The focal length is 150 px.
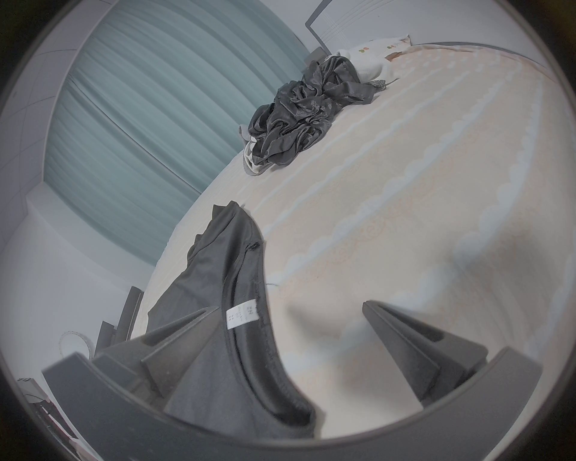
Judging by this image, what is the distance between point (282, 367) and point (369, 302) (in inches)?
3.17

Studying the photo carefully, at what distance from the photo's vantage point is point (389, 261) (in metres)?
0.091

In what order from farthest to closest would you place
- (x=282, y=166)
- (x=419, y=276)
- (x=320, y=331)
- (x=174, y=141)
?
(x=174, y=141)
(x=282, y=166)
(x=320, y=331)
(x=419, y=276)

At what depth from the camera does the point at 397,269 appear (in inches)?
3.33

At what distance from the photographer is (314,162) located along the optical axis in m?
0.226

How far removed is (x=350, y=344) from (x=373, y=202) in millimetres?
111

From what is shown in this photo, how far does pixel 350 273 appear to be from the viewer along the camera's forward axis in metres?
0.105

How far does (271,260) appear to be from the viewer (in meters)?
0.167

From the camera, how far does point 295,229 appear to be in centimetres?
17.0

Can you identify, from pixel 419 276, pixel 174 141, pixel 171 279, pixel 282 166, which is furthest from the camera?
pixel 174 141

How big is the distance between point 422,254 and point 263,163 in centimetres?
31.2

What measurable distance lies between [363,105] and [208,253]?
16.97 inches

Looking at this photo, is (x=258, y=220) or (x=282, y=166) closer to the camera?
(x=258, y=220)

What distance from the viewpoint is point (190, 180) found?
140.3cm

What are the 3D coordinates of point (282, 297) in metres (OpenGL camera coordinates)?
(-0.005, -0.060, -0.132)

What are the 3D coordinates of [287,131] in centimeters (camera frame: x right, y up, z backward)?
(0.0, 20.2, -28.2)

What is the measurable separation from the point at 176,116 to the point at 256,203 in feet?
5.024

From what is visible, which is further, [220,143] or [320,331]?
[220,143]

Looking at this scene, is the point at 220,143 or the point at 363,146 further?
the point at 220,143

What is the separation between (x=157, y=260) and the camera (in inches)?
76.75

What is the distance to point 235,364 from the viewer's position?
11.2 cm

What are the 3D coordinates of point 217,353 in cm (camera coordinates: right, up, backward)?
(-7.8, -13.5, -13.4)

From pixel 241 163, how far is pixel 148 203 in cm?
157.8
